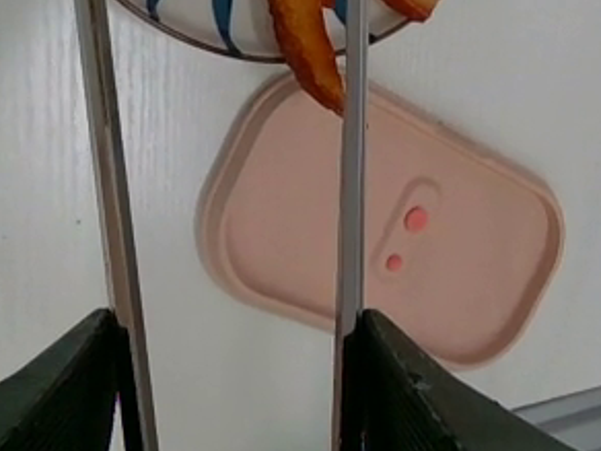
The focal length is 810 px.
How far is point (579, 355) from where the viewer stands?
0.45 metres

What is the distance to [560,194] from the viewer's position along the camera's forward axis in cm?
40.2

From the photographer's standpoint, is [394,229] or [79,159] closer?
[79,159]

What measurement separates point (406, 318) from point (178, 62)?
16.2cm

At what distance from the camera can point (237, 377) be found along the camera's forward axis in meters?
0.35

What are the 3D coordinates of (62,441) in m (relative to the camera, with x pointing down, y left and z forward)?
(0.025, 0.028, 0.094)

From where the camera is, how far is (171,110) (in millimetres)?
294

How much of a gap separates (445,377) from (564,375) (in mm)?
363

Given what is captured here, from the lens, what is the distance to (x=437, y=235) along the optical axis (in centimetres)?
36.8

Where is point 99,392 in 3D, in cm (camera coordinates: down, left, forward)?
(2.4, 2.9, 11.7)

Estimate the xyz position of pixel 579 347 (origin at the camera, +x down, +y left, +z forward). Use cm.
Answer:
(6.6, -15.0, 44.5)

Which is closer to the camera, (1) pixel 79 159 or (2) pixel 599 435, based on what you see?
(1) pixel 79 159

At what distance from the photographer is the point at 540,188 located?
389 millimetres

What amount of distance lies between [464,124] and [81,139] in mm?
169

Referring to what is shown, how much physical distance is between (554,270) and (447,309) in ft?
0.20

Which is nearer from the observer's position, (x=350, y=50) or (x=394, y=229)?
(x=350, y=50)

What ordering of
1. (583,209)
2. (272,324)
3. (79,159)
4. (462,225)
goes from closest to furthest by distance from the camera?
1. (79,159)
2. (272,324)
3. (462,225)
4. (583,209)

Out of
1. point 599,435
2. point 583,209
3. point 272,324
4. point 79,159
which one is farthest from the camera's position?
point 599,435

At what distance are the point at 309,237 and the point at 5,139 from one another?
0.422 feet

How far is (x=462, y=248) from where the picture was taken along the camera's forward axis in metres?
0.38

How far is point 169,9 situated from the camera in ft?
0.90

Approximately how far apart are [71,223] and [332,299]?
120 mm

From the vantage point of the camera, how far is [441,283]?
379mm
